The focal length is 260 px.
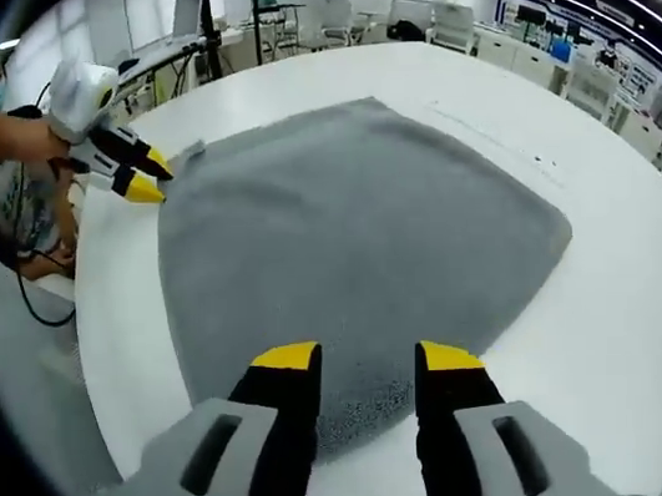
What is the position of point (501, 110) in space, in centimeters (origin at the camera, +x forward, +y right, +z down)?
(37.5, 32.1, -26.2)

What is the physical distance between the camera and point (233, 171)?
0.285m

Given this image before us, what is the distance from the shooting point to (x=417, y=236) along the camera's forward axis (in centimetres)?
21.3

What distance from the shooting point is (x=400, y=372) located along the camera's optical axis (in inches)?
5.93

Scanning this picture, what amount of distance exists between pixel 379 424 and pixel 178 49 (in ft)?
2.709

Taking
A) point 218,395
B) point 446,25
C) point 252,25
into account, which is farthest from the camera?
point 446,25

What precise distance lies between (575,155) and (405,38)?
2.412 meters

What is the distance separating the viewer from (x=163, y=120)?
431 millimetres

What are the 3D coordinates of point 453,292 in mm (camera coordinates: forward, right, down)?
(179, 90, 34)

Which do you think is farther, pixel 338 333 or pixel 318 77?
pixel 318 77

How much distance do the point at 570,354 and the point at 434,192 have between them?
202 millimetres

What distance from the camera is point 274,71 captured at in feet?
1.746

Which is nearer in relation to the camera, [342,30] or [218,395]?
[218,395]

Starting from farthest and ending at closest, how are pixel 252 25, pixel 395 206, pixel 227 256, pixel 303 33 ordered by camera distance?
1. pixel 303 33
2. pixel 252 25
3. pixel 395 206
4. pixel 227 256

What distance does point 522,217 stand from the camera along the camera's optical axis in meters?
0.216

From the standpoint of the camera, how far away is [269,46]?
5.728ft

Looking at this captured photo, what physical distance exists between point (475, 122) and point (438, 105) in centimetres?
7.5

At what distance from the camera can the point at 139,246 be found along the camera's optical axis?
23.0 centimetres

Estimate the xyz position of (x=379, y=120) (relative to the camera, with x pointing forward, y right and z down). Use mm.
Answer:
(337, 66, -180)

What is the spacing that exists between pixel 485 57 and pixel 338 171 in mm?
2745

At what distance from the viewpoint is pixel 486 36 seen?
1.590 m

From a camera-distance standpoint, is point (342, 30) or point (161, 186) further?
point (342, 30)

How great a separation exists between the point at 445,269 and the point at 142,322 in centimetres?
25.8
